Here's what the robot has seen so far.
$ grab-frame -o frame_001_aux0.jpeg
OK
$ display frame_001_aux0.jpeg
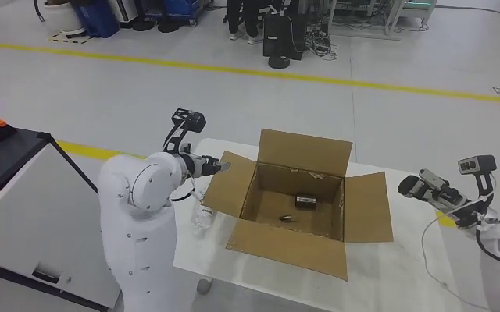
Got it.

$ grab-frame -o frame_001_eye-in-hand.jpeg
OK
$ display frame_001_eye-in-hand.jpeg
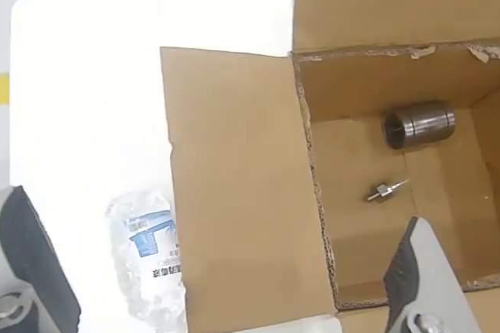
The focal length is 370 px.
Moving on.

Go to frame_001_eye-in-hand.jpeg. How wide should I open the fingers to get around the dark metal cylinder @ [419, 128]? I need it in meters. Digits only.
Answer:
0.051
